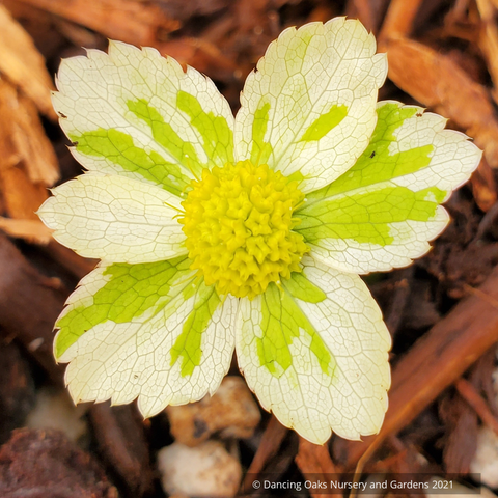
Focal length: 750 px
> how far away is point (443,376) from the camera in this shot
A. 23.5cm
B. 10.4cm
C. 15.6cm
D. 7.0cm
D
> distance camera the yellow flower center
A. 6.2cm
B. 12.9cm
A
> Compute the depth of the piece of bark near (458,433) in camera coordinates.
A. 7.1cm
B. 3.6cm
A
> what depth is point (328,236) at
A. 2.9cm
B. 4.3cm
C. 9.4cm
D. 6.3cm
D
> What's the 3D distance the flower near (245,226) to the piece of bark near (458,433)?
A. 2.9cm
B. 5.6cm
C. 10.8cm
A
